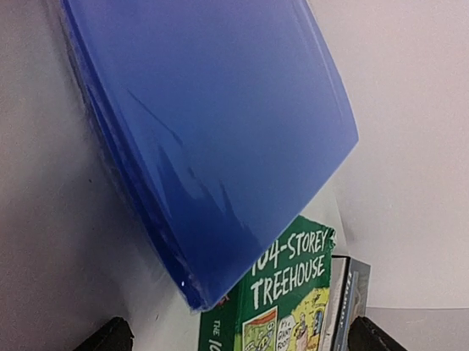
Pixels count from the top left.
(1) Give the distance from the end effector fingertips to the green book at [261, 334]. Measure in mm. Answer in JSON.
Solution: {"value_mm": 59}
